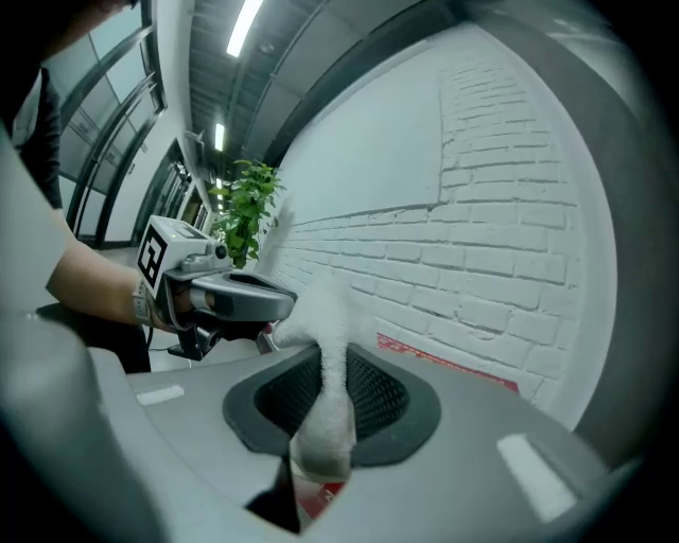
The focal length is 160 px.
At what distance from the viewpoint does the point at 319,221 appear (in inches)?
37.43

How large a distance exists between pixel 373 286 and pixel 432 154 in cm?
53.3

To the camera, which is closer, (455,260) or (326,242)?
(455,260)

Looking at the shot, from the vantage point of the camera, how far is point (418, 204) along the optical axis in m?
0.470

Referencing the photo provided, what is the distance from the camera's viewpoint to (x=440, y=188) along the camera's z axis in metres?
0.424

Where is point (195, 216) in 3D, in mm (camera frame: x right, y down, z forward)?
(-5684, -1953, 5038)

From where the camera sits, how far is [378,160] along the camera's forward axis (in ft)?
2.237

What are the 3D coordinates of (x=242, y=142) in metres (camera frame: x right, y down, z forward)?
(-2.570, -3.334, 3.320)

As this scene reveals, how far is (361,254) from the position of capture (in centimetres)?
62.1

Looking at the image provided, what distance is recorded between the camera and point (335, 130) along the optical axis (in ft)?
4.089

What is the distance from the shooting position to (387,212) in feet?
1.863

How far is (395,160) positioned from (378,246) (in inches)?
15.75

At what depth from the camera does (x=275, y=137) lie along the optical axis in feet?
9.833

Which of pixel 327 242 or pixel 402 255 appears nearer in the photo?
pixel 402 255

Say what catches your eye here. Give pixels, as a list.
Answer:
- cloth [324, 415]

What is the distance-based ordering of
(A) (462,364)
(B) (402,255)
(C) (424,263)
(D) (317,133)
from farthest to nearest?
(D) (317,133) > (B) (402,255) > (C) (424,263) > (A) (462,364)

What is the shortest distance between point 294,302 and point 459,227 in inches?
17.77

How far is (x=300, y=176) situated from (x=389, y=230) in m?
1.438
